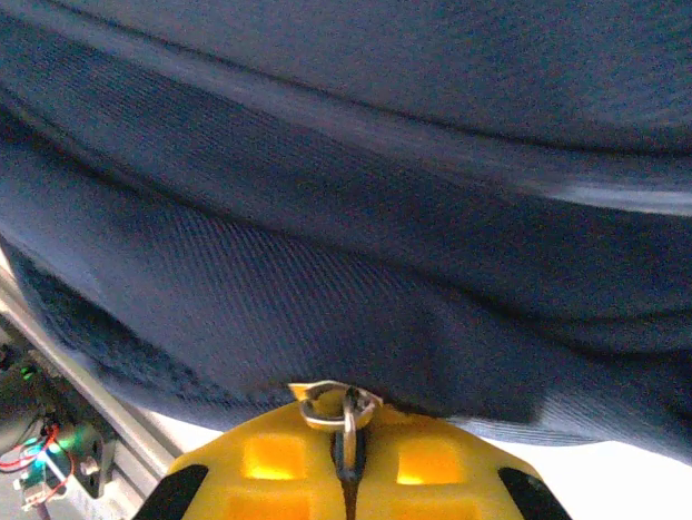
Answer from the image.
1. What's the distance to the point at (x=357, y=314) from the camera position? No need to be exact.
8 centimeters
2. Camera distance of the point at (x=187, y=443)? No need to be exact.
27 centimeters
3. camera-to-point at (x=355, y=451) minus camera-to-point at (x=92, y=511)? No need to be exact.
-30 centimeters
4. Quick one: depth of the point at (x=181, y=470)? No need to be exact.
6 centimeters
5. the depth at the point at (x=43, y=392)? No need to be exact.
35 centimeters
